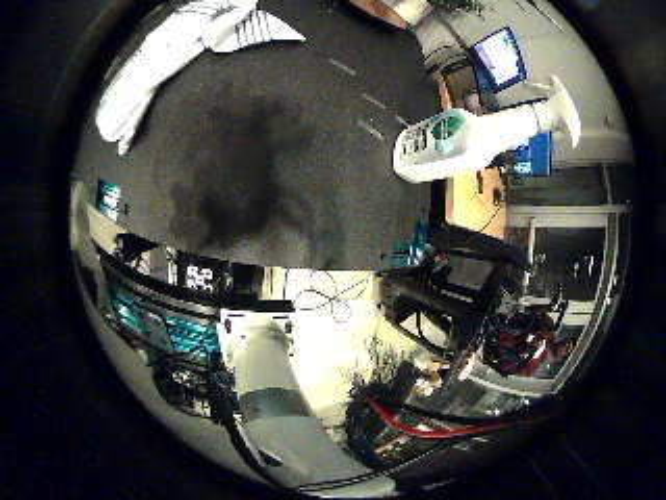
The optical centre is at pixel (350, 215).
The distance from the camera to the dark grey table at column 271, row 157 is 0.157 m.
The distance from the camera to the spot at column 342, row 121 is 0.205 m.
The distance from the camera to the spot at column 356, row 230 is 0.215 m.
